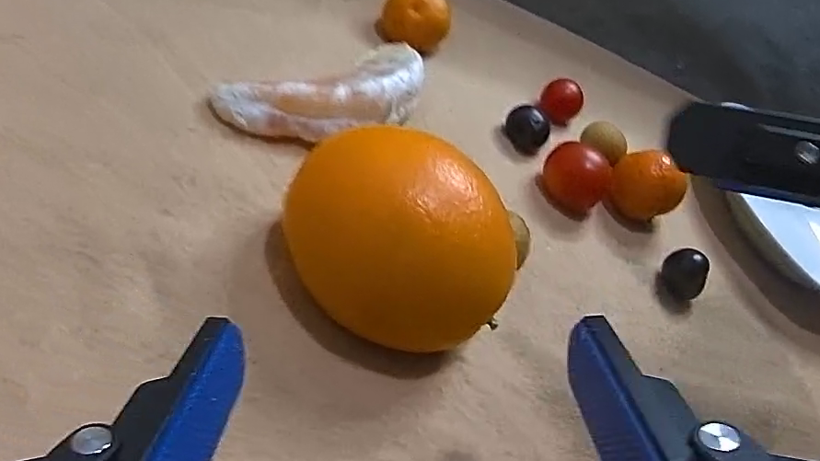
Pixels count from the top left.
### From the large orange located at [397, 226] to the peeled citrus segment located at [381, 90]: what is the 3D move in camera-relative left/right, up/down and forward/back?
Left by 1 cm, up by 5 cm, forward by 8 cm.

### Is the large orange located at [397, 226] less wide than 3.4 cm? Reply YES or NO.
NO.

